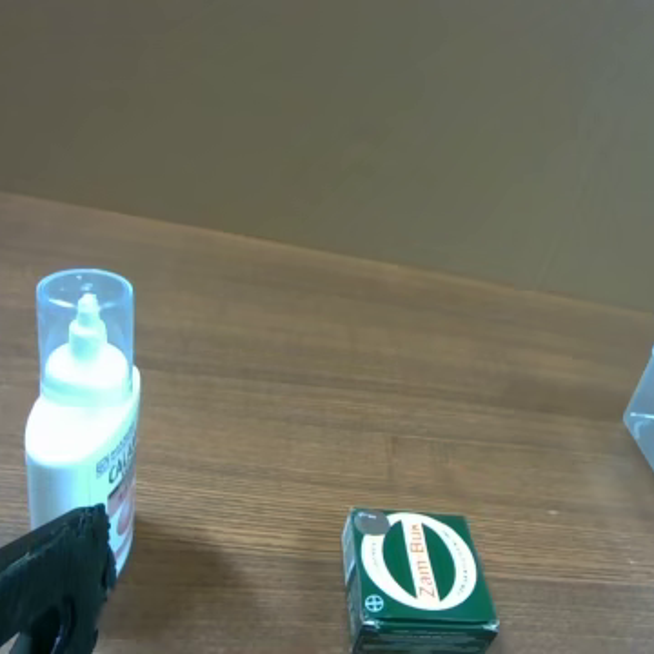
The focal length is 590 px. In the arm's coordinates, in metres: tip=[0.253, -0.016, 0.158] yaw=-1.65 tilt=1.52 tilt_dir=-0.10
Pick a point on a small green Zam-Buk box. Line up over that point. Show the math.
Small green Zam-Buk box: at (416, 584)
Going straight down, the gripper lands: below the picture
Offset right in the picture ≈ 0.045 m
Offset up in the picture ≈ 0.104 m
Picture right, in the arm's axes = (cos(yaw), sin(yaw)) = (cos(-1.65), sin(-1.65)) = (-0.079, -0.997)
Picture up, in the arm's axes = (-sin(yaw), cos(yaw)) = (0.997, -0.079)
Move = offset right × picture right + offset up × picture up = 0.045 × (-0.079, -0.997) + 0.104 × (0.997, -0.079) = (0.100, -0.053) m
Goal = tip + move = (0.253, -0.016) + (0.100, -0.053) = (0.353, -0.069) m
Length of the move = √(0.100² + (-0.053)²) = 0.113 m
Lined up to begin with (within 0.02 m)? 0.113 ≥ 0.02, so no
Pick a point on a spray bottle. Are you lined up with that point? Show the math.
Spray bottle: at (84, 415)
Going straight down, the gripper lands: below the picture
Offset right in the picture ≈ -0.090 m
Offset up in the picture ≈ 0.091 m
Picture right, in the arm's axes = (cos(yaw), sin(yaw)) = (cos(-1.65), sin(-1.65)) = (-0.079, -0.997)
Picture up, in the arm's axes = (-sin(yaw), cos(yaw)) = (0.997, -0.079)
Move = offset right × picture right + offset up × picture up = -0.090 × (-0.079, -0.997) + 0.091 × (0.997, -0.079) = (0.098, 0.083) m
Goal = tip + move = (0.253, -0.016) + (0.098, 0.083) = (0.351, 0.067) m
Length of the move = √(0.098² + 0.083²) = 0.128 m
Lined up (within 0.02 m)? 0.128 ≥ 0.02, so no
